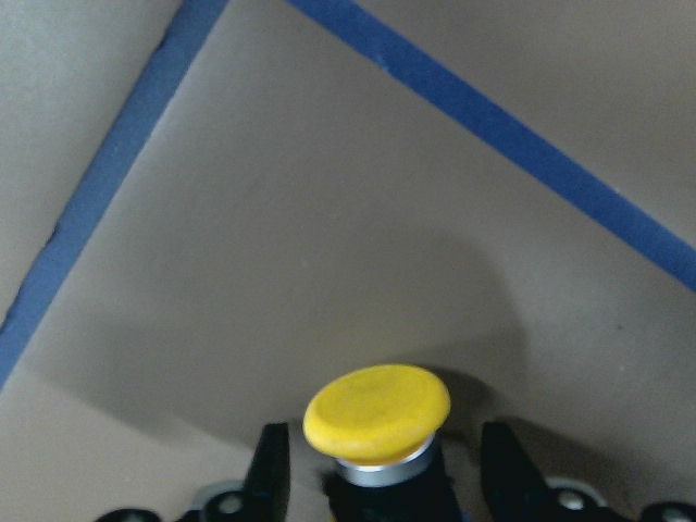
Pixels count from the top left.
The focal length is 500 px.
The physical width of the yellow-capped button comes out to 37 millimetres.
